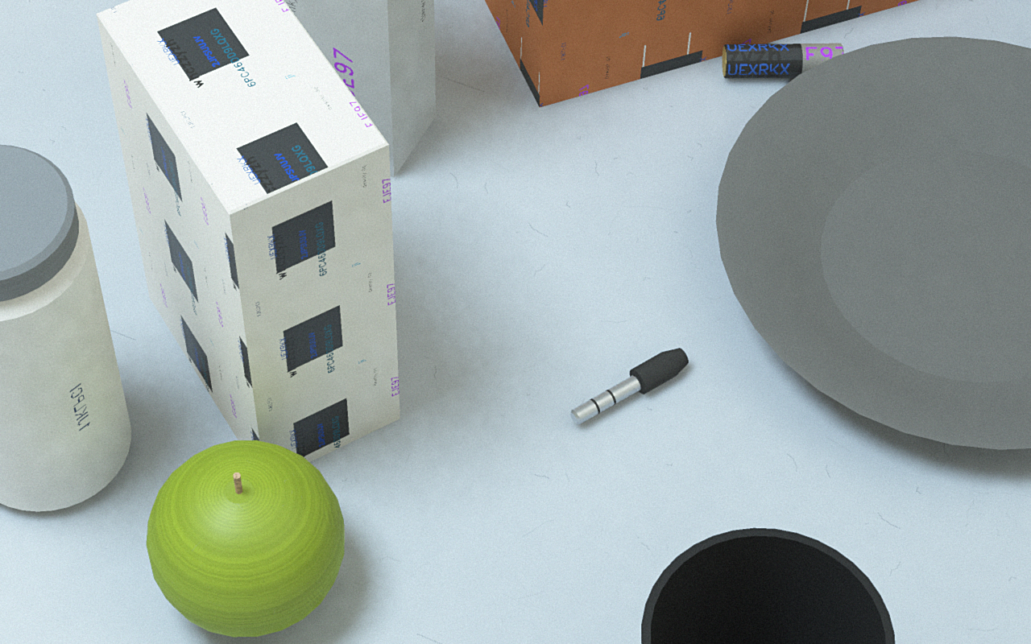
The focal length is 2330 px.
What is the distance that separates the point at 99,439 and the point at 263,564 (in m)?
0.09

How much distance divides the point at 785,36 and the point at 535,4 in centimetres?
12.6

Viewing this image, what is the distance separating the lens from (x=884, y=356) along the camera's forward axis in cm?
90.1

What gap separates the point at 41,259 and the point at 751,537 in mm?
246

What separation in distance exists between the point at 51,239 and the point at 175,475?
0.10 metres

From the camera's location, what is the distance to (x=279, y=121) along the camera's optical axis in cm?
75.6

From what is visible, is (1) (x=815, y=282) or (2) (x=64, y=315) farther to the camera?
(1) (x=815, y=282)

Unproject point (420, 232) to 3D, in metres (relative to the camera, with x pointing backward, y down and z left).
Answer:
(-0.938, -0.036, 0.038)

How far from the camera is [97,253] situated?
3.047ft

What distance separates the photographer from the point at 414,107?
0.94 metres

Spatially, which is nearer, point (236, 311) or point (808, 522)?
point (236, 311)

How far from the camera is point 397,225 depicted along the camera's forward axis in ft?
3.08

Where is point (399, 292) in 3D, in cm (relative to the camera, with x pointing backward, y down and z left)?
(-92.1, -1.2, 4.6)

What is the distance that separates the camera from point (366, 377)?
33.48 inches

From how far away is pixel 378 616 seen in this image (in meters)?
0.84

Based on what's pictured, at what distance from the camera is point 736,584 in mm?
769

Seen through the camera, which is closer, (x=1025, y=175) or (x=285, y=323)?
(x=285, y=323)

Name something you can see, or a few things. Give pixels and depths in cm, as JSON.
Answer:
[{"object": "plug", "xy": [635, 383], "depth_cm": 88.8}, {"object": "battery", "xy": [775, 59], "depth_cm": 97.8}]
